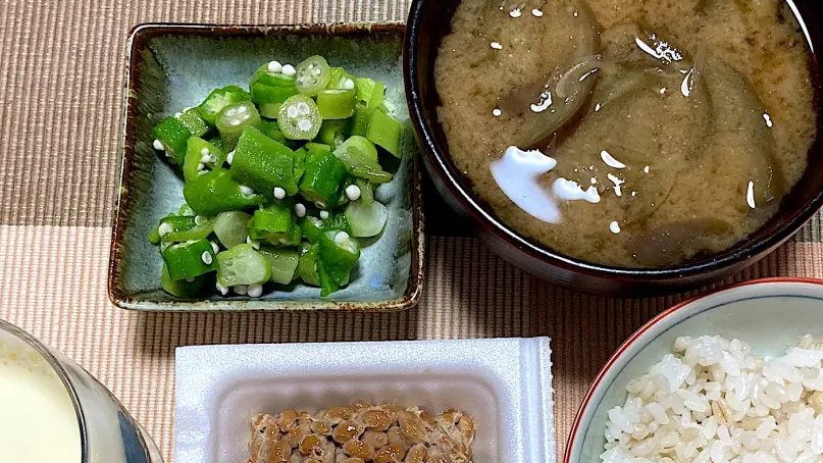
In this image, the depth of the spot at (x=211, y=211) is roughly 14.7 in.
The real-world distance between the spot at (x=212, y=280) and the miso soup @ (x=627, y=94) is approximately 4.9 in.
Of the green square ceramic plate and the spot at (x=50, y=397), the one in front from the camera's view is the spot at (x=50, y=397).
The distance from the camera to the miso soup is 13.5 in.
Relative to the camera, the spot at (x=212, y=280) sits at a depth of 14.9 in.
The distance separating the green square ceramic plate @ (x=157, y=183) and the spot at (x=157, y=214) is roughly 0.3 in.
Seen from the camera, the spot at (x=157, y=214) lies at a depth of 15.1 in.
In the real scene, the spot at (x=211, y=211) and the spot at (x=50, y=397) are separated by 2.7 in, point to point.
